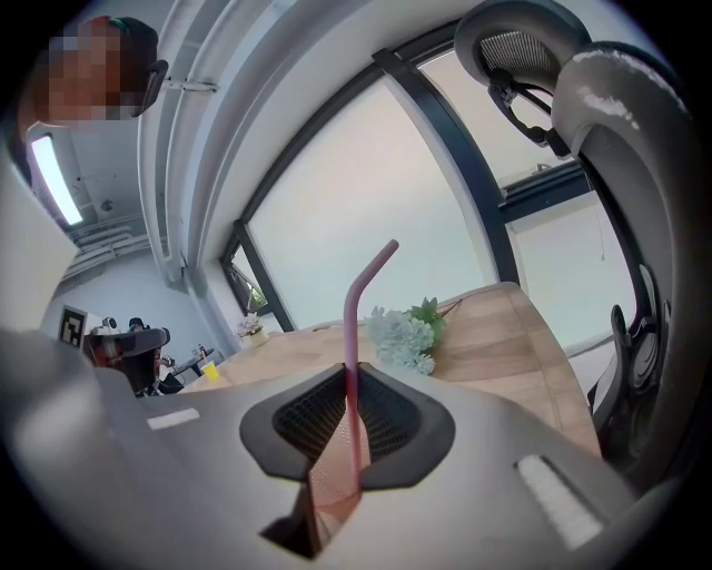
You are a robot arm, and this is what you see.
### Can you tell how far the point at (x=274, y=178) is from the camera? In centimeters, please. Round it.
around 103 centimeters

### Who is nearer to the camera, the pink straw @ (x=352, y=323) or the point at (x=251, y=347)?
the pink straw @ (x=352, y=323)

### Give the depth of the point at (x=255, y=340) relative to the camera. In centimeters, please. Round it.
around 87 centimeters

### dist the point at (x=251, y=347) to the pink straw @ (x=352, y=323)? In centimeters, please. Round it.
around 106 centimeters

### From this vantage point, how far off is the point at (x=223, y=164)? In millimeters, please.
around 802 millimeters

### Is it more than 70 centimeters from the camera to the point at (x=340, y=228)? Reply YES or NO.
YES

